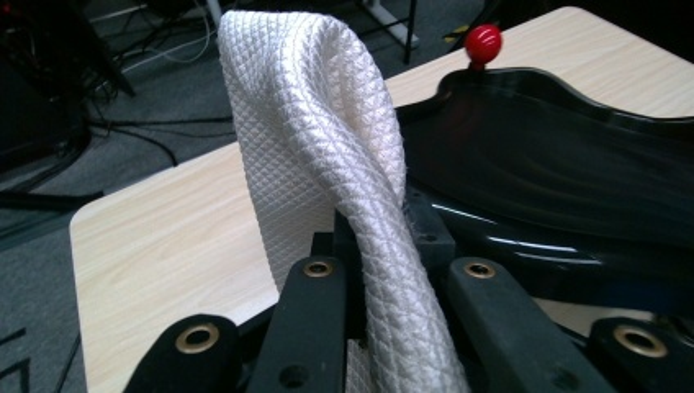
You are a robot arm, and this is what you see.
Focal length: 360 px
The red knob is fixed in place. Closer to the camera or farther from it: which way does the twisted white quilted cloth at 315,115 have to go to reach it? Farther.
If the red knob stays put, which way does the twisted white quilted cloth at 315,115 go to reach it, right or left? Right.
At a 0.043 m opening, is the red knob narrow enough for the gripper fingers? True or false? True.
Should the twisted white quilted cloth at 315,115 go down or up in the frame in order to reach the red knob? Up.
